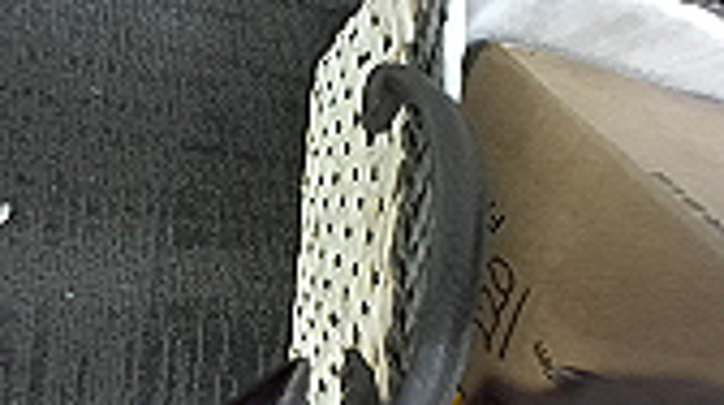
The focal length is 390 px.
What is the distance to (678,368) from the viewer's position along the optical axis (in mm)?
112

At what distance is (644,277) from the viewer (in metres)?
0.124

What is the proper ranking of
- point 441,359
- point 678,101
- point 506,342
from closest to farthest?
point 441,359 → point 506,342 → point 678,101

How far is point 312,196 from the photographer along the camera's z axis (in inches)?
10.66

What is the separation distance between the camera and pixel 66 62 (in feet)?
0.817

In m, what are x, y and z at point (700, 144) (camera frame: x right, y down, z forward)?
(0.176, -0.035, 0.197)

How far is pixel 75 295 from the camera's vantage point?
0.818 ft

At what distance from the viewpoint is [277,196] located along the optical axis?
29.5 centimetres

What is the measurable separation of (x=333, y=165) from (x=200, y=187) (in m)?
0.107

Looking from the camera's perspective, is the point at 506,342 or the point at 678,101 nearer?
the point at 506,342

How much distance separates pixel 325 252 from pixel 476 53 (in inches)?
5.84

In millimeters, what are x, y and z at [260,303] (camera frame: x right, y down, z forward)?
(-72, 68, 290)

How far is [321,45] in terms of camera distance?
30.8cm

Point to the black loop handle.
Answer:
(437, 217)

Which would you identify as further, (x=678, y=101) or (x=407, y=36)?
(x=678, y=101)

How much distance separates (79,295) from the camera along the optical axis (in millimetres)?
250

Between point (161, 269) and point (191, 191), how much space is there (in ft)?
0.189
